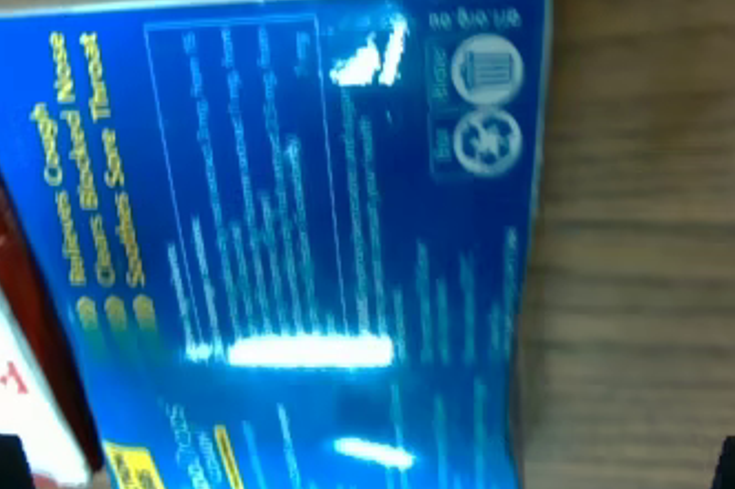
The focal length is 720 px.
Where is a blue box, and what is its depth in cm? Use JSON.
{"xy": [266, 140], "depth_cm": 9.9}
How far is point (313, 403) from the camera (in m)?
0.12
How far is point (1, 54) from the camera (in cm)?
10.0
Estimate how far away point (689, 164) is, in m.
0.12
